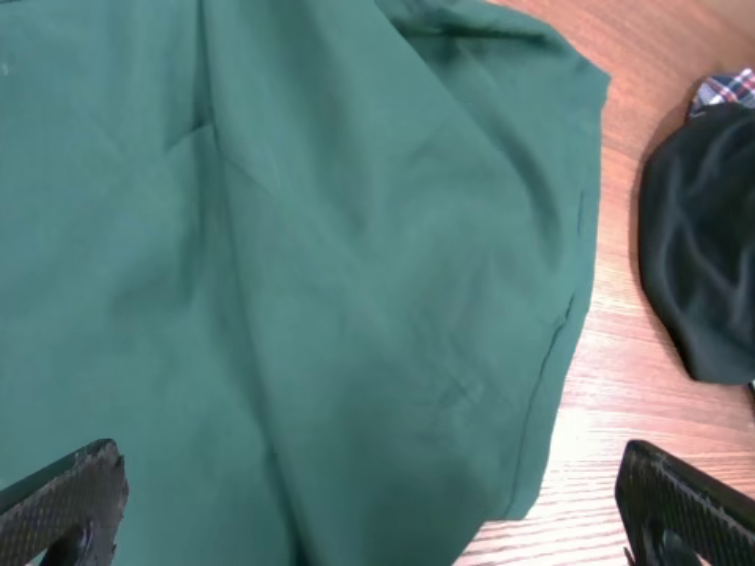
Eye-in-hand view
What's the remaining forward stroke to the green cloth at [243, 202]? Use a full sentence.
The approach depth from the fingertips to the green cloth is about 17.6 centimetres.
quick check: the green cloth left or right of the tool tip
Use a full sentence.
The side of the gripper that the green cloth is on is the left.
